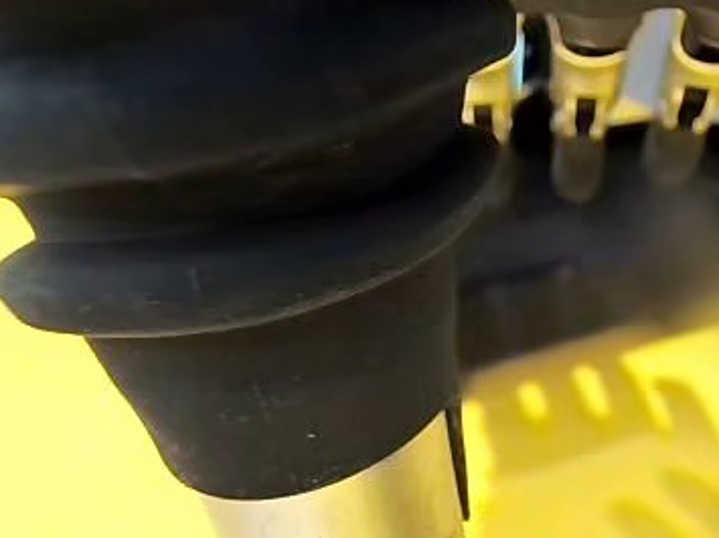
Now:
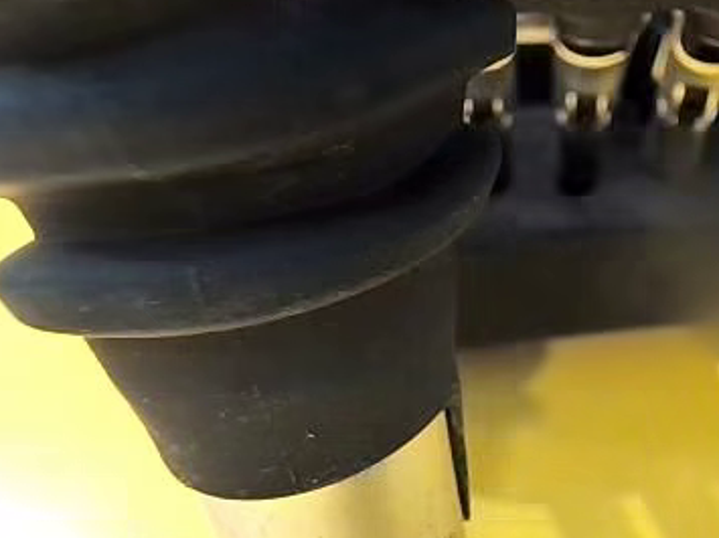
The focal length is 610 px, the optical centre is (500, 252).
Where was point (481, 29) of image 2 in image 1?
on the gripper
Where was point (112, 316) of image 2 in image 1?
on the gripper
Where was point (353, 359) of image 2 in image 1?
on the gripper
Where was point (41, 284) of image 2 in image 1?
on the gripper
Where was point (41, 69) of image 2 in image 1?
on the gripper
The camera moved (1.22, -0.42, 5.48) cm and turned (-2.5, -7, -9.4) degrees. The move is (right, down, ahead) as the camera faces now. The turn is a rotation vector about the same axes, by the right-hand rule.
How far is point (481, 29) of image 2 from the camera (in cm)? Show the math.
In image 1: it moves with the camera, so can't triangulate
Depth by eye: about 6.4 cm
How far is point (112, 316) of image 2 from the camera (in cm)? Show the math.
In image 1: it moves with the camera, so can't triangulate
Depth by eye: about 5.4 cm
